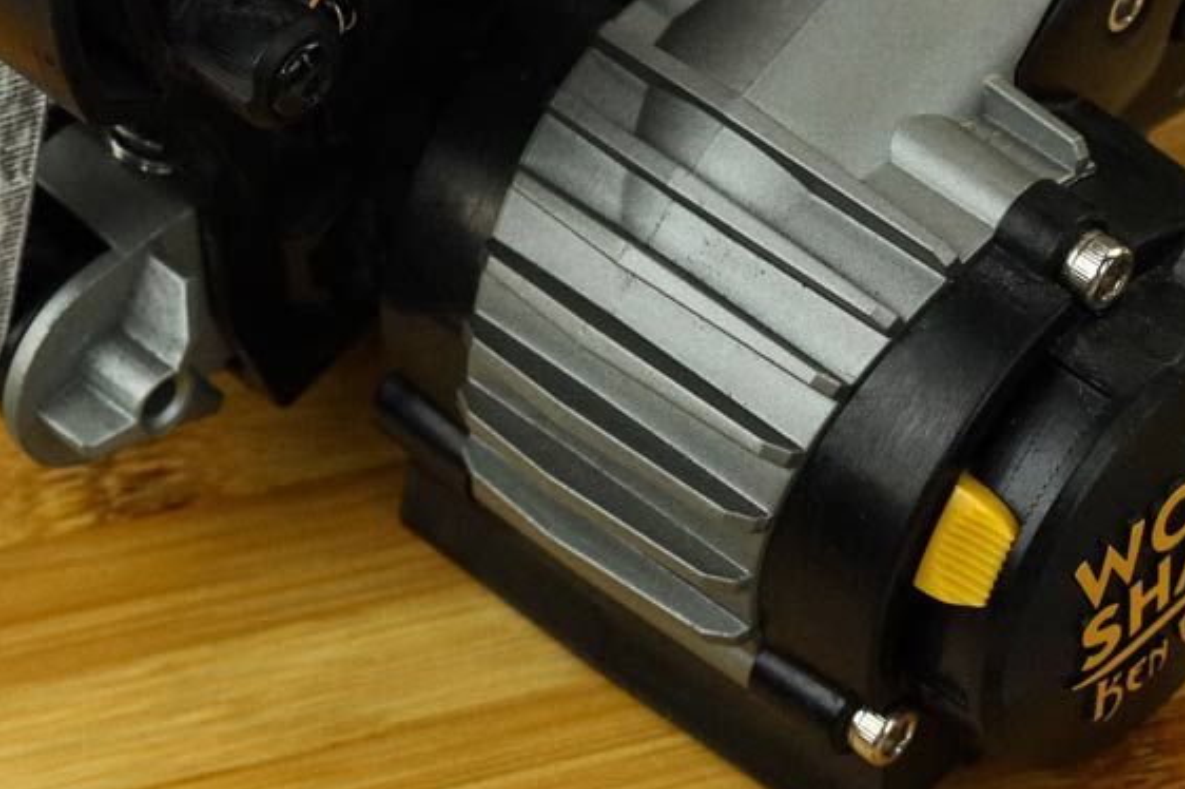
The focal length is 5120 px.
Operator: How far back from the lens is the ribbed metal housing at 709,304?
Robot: Around 0.602 meters
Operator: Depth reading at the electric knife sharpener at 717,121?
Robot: Around 0.608 meters
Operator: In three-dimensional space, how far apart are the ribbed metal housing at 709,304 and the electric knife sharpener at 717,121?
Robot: Around 0.023 meters
